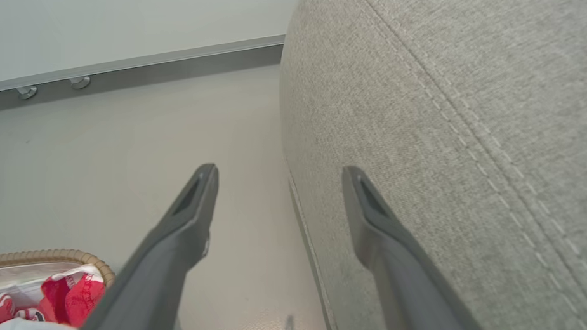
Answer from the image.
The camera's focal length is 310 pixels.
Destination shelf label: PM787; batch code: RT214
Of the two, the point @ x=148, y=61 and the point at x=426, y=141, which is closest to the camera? the point at x=426, y=141
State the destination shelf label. The destination shelf label is PM787.
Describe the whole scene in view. A large piece covered in grey fabric with stitched seams fills the right side, next to a smooth pale grey surface. Two dark gripper fingers reach in from the bottom edge. At the lower left is part of a container with a braided tan rim, holding red and white items.
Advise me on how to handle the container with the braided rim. Grip the rim gently and keep it level.
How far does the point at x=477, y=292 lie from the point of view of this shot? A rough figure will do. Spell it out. eleven centimetres
